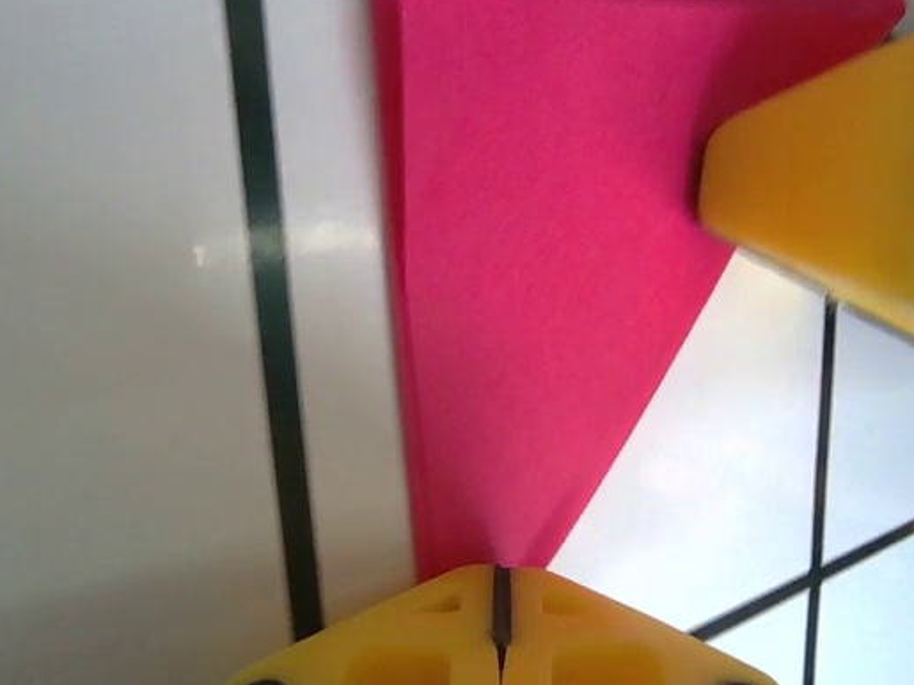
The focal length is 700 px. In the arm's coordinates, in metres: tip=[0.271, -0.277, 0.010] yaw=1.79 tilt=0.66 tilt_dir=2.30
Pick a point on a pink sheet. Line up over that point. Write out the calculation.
Pink sheet: pixel (563, 59)
Spot straight below the gripper: (490, 594)
Error right in the picture ≈ 0.010 m
Error up in the picture ≈ 0.071 m
Picture right, in the arm's axes = (cos(yaw), sin(yaw)) = (cos(1.79), sin(1.79)) = (-0.217, 0.976)
Picture up, in the arm's axes = (-sin(yaw), cos(yaw)) = (-0.976, -0.217)
Move = error right × picture right + error up × picture up = 0.010 × (-0.217, 0.976) + 0.071 × (-0.976, -0.217) = (-0.071, -0.006) m
New position = tip + move = (0.271, -0.277) + (-0.071, -0.006) = (0.200, -0.283) m
Distance to move = √((-0.071)² + (-0.006)²) = 0.071 m
Already lined up (within 0.02 m)? 0.071 ≥ 0.02, so no
